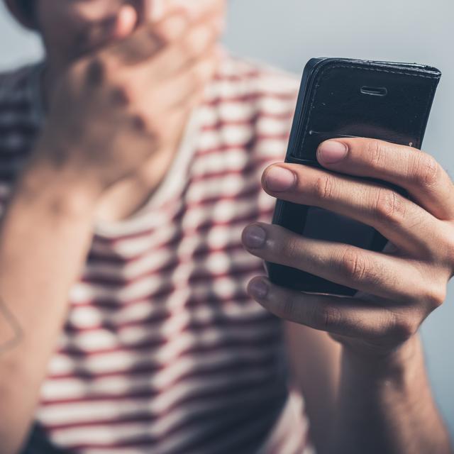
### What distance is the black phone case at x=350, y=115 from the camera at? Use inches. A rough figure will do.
16 inches

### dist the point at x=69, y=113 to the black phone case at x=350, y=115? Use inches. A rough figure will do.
10 inches

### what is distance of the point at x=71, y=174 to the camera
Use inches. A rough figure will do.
22 inches

